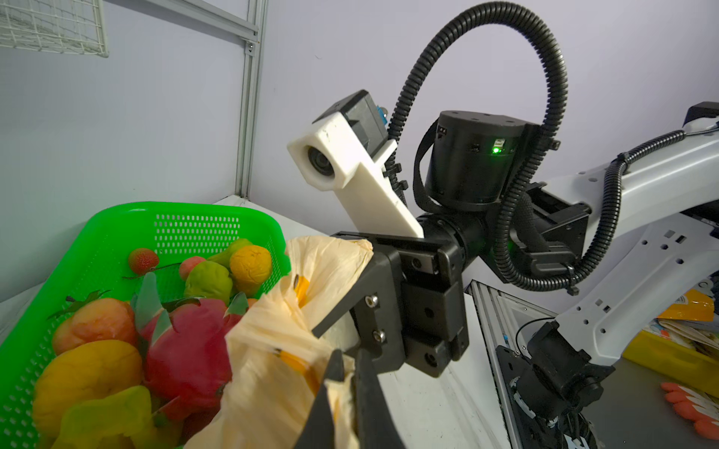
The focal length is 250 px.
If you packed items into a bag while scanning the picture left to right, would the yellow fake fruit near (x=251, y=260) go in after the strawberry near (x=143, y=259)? yes
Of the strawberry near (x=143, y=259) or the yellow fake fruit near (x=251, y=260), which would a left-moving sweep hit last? the strawberry
